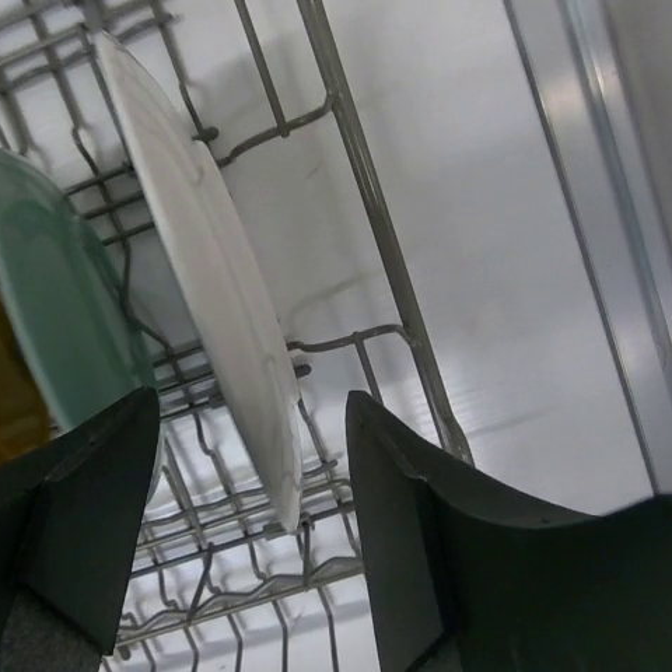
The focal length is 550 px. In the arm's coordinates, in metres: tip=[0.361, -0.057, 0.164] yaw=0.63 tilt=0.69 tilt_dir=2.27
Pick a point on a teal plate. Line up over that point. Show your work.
Teal plate: pixel (58, 279)
Spot straight below the gripper: (276, 318)
Error right in the image ≈ -0.067 m
Error up in the image ≈ 0.030 m
Image right, in the arm's axes = (cos(yaw), sin(yaw)) = (cos(0.63), sin(0.63)) = (0.808, 0.589)
Image up, in the arm's axes = (-sin(yaw), cos(yaw)) = (-0.589, 0.808)
Move = error right × image right + error up × image up = -0.067 × (0.808, 0.589) + 0.030 × (-0.589, 0.808) = (-0.072, -0.015) m
Target = tip + move = (0.361, -0.057) + (-0.072, -0.015) = (0.289, -0.072) m
Distance to move = √((-0.072)² + (-0.015)²) = 0.074 m
Lined up to begin with (within 0.02 m)? 0.074 ≥ 0.02, so no
